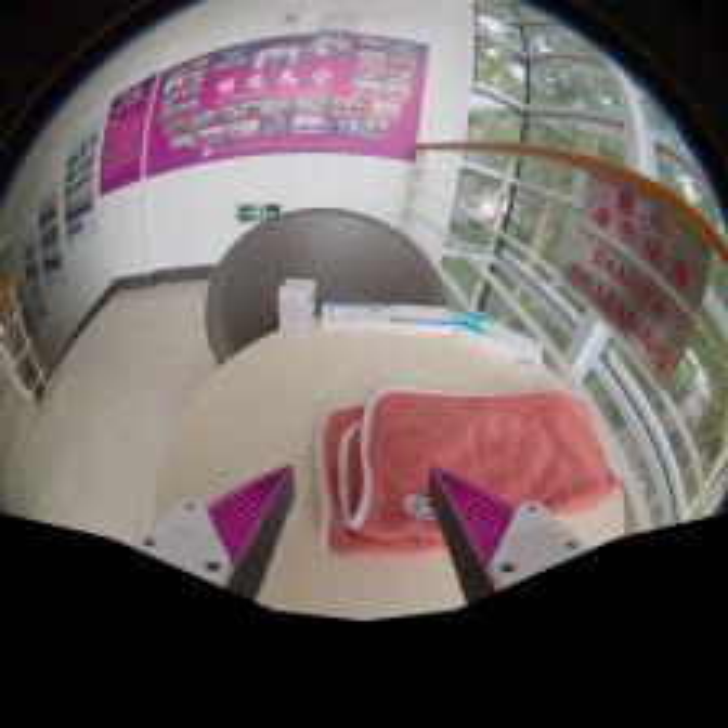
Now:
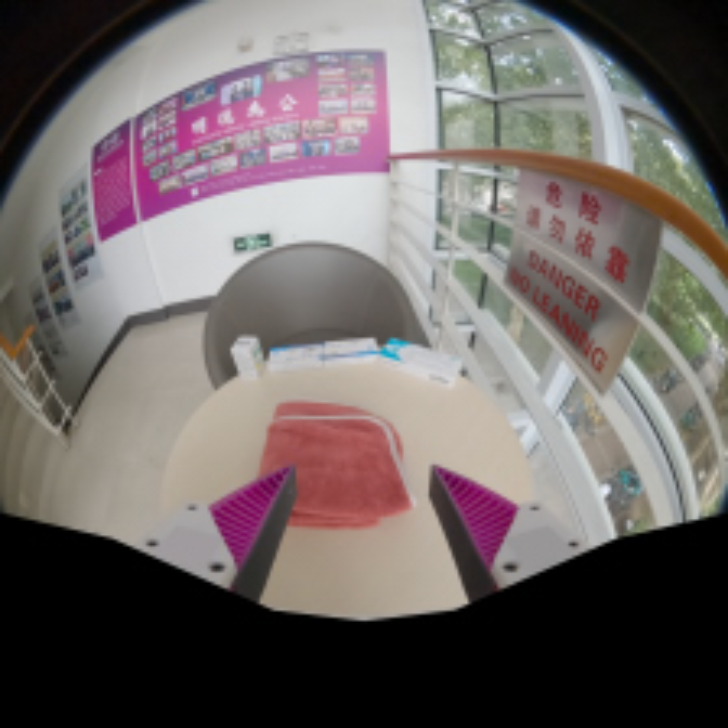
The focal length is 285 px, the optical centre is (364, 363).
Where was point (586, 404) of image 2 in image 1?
hidden
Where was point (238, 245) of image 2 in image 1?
[244, 213]
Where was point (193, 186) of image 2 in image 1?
[206, 147]
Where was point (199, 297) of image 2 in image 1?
[193, 264]
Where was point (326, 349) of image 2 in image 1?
[395, 312]
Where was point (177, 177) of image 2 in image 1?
[191, 135]
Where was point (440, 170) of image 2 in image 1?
[463, 168]
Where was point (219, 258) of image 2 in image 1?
[221, 225]
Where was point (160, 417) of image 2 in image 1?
[139, 389]
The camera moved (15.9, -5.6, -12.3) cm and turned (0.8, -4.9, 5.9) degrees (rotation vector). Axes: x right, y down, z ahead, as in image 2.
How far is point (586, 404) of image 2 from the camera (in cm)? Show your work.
In image 1: hidden, so can't triangulate
Depth ~ 152.9 cm
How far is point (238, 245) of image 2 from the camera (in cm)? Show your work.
In image 1: (244, 213)
Lens distortion: too large to triangulate
Depth ~ 205.9 cm
